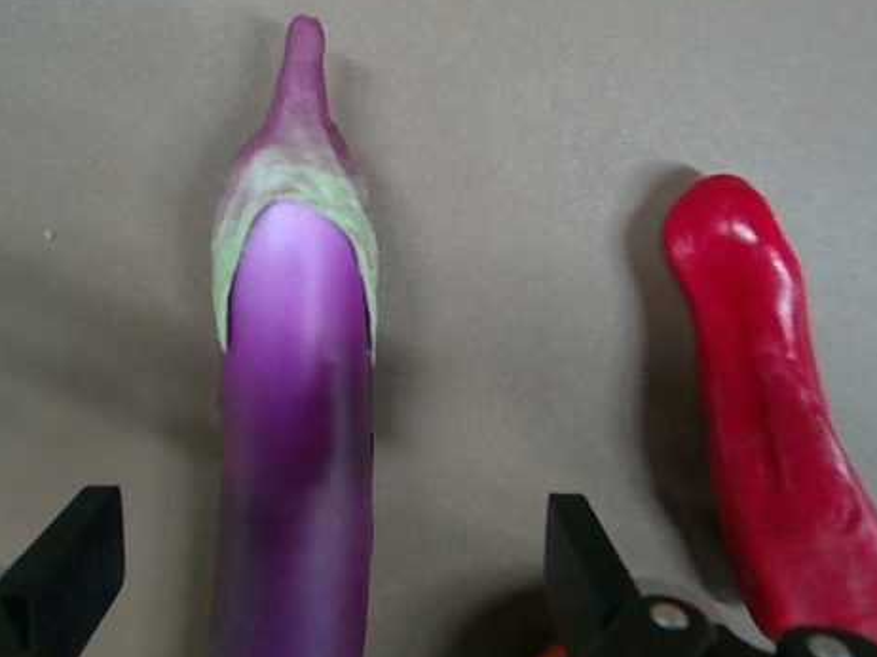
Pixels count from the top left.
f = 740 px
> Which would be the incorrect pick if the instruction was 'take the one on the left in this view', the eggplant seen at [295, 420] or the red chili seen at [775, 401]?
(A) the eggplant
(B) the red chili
B
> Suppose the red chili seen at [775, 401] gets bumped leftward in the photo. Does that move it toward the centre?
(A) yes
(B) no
A
